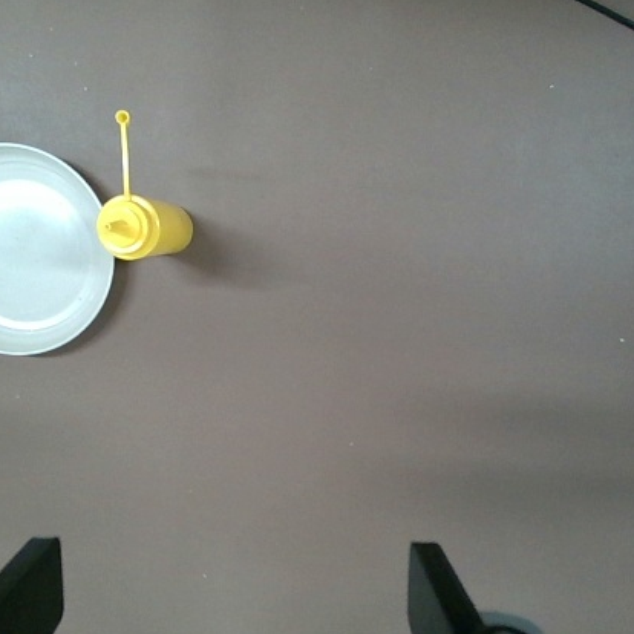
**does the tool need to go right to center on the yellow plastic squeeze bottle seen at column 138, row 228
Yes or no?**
No.

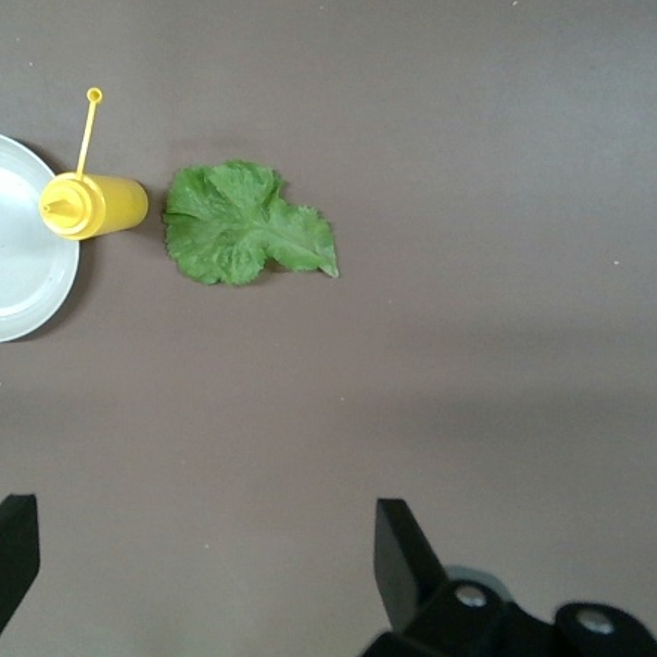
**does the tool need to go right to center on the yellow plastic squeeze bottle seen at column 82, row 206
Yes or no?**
No.

